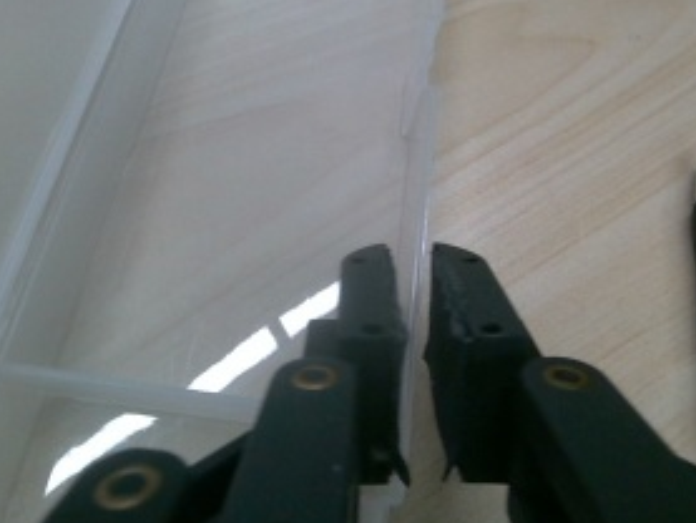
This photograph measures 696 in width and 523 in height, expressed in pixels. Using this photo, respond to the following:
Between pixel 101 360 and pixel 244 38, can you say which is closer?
pixel 101 360

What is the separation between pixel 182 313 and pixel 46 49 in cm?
8.1

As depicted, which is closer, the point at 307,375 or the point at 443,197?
the point at 307,375

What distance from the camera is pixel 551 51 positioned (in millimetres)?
158

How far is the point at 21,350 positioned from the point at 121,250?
28 mm

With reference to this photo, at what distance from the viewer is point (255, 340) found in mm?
116

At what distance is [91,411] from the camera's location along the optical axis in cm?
10.8

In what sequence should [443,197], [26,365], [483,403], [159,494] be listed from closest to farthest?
1. [159,494]
2. [483,403]
3. [26,365]
4. [443,197]

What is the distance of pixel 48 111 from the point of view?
13.3 cm

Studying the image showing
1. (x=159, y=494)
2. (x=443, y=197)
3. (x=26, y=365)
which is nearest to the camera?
(x=159, y=494)

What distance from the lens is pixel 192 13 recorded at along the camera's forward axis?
0.149m

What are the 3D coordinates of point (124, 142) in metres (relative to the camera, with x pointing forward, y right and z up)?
(0.132, -0.054, 0.029)

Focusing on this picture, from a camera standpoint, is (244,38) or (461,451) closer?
(461,451)

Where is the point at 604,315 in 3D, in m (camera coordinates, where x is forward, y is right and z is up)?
(0.126, 0.060, -0.013)

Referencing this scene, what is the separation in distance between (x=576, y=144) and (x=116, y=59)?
0.123 metres

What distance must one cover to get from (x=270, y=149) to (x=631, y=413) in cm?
10.0

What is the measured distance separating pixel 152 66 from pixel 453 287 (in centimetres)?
10.3

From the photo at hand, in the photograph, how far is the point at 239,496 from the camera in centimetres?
5.2

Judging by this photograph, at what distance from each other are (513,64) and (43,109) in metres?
0.125

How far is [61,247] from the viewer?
0.393 feet

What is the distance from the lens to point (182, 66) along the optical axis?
14.2 centimetres

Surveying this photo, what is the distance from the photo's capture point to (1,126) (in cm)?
13.0

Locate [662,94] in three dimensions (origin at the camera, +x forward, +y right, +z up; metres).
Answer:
(0.156, 0.091, 0.049)
